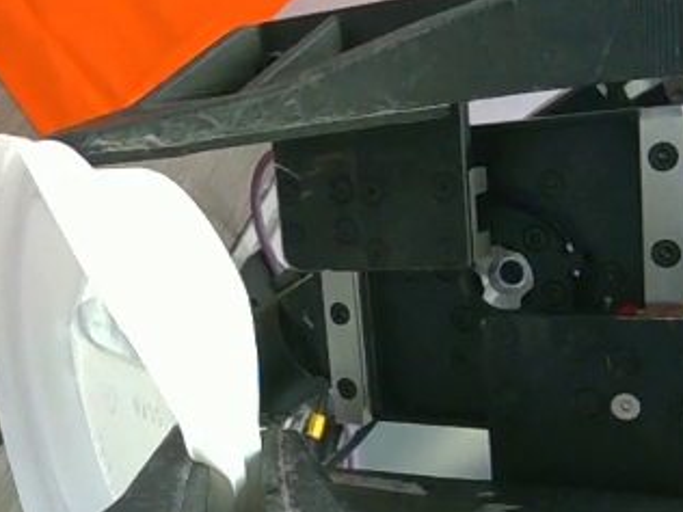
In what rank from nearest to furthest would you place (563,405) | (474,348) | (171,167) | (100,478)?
1. (100,478)
2. (563,405)
3. (474,348)
4. (171,167)

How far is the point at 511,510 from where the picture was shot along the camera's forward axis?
0.196m

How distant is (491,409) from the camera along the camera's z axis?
215 mm

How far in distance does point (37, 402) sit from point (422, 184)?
3.90 inches

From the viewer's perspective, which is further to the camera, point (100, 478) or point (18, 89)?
point (18, 89)

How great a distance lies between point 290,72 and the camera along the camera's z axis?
19.5cm

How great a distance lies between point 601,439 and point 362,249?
0.225 ft

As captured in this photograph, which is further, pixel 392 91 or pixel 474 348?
pixel 474 348

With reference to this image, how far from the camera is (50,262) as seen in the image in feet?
0.490

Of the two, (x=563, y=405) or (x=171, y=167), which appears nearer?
(x=563, y=405)

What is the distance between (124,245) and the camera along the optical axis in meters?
0.124

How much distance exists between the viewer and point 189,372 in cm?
11.9

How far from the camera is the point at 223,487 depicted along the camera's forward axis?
0.117 metres

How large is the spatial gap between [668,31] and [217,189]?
19.38 inches

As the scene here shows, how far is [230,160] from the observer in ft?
2.217

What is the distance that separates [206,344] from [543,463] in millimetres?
114

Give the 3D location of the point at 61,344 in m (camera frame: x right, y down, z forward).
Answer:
(-0.048, 0.015, 0.154)

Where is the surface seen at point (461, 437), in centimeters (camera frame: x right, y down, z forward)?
(2.9, 4.5, 23.1)

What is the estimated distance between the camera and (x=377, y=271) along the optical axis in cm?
24.0

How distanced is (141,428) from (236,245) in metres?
0.488

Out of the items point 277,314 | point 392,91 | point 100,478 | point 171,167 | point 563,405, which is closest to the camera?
point 100,478

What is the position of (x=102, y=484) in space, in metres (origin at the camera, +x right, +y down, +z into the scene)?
(-0.042, 0.040, 0.159)

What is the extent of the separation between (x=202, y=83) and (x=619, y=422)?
115 mm
